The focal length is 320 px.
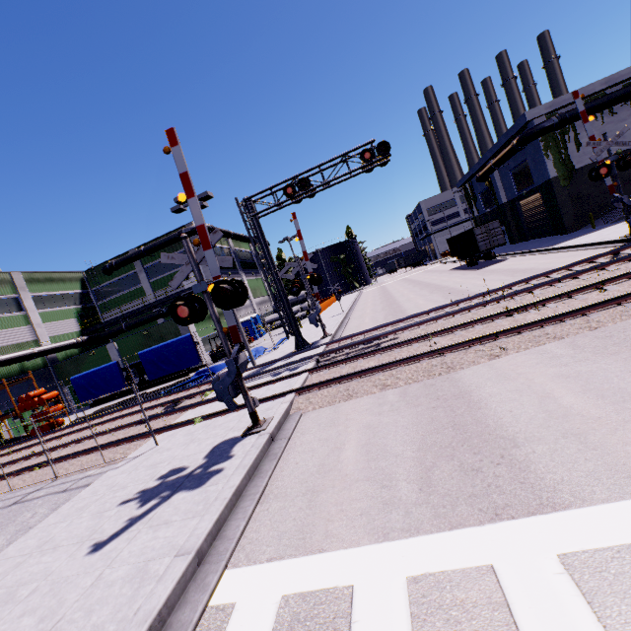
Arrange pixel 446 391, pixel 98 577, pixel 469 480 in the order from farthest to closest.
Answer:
pixel 446 391 → pixel 98 577 → pixel 469 480

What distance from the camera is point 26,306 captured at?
103 feet

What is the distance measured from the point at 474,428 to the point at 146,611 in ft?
16.6

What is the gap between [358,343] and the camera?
13883 millimetres

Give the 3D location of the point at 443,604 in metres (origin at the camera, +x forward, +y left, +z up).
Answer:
(2.83, -1.15, -2.60)

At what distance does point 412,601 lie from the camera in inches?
116

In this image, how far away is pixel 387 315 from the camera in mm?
20609

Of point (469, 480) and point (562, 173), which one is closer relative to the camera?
point (469, 480)

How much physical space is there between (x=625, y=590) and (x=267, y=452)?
5.77 m

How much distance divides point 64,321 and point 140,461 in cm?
3467

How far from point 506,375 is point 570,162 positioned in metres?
29.9

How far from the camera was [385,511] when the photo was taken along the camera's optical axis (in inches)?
164

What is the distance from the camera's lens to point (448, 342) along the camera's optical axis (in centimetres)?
990

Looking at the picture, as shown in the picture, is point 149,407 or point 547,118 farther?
point 547,118

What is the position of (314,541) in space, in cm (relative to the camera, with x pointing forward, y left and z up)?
(409, 2, -293)

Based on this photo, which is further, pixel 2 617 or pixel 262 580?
pixel 2 617

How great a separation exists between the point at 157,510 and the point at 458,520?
520cm

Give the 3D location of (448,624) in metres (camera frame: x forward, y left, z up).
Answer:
(2.67, -1.12, -2.62)

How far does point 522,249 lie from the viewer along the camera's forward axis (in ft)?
90.8

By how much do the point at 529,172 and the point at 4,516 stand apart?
1619 inches

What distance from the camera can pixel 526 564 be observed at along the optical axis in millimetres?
2908

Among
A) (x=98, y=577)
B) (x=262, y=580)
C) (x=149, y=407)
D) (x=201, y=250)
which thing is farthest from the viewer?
(x=149, y=407)

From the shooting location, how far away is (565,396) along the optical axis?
5.18 metres
